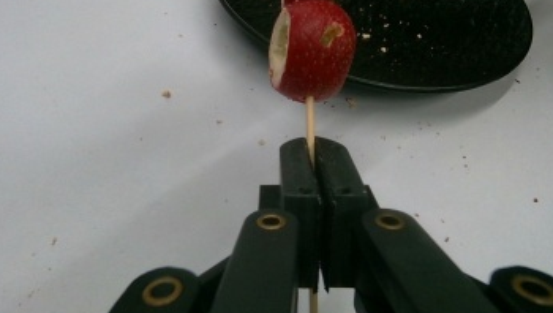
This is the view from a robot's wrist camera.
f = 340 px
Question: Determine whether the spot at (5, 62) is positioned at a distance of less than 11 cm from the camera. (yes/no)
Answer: No.

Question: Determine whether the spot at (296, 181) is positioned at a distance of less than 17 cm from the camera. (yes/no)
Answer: Yes.

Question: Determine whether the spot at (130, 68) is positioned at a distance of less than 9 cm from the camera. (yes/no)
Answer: No.

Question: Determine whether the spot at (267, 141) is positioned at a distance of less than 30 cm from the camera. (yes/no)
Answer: Yes.

